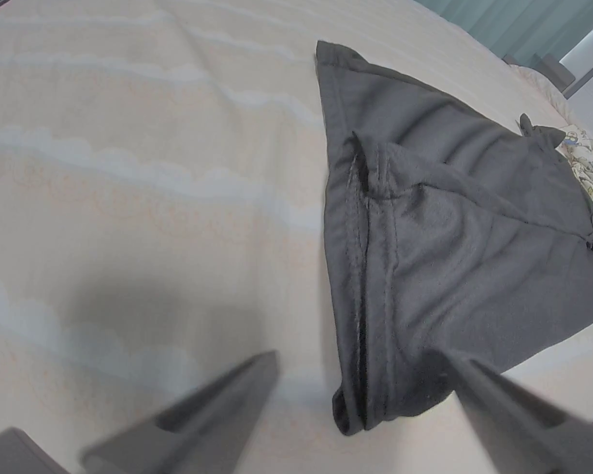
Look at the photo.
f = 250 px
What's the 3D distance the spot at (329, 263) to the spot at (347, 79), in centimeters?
16.3 cm

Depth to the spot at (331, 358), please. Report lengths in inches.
3.8 in

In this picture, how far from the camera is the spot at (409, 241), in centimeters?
12.2 cm

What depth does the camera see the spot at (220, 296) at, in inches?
3.8 in

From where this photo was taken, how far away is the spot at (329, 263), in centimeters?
11.3 cm

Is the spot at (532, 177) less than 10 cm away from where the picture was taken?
no

